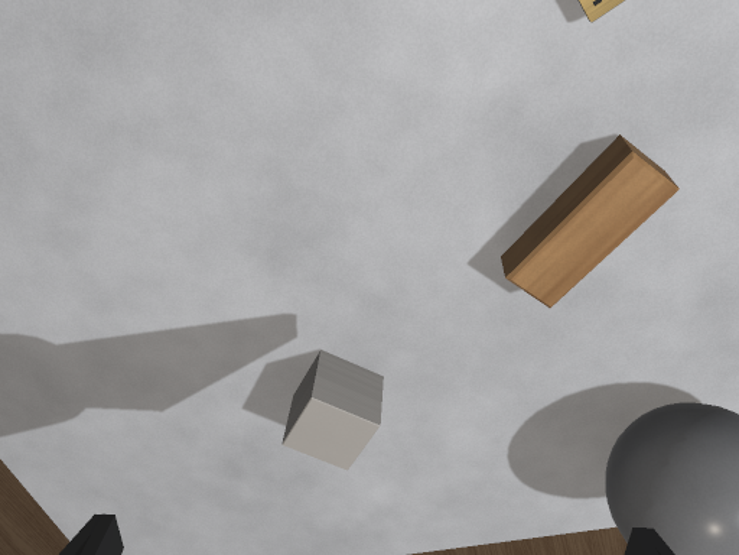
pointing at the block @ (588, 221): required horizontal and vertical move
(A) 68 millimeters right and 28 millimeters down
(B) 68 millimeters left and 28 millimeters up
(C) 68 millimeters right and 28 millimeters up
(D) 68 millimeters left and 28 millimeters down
(C) 68 millimeters right and 28 millimeters up
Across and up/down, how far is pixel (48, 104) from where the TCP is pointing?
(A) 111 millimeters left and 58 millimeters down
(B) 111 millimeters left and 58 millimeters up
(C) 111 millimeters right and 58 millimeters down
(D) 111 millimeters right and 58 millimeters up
(B) 111 millimeters left and 58 millimeters up
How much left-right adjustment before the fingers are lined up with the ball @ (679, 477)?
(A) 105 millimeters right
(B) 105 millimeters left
(A) 105 millimeters right
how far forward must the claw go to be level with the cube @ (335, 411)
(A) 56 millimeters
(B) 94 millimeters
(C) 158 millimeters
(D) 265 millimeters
(B) 94 millimeters
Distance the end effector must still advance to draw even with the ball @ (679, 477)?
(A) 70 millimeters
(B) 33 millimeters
(A) 70 millimeters
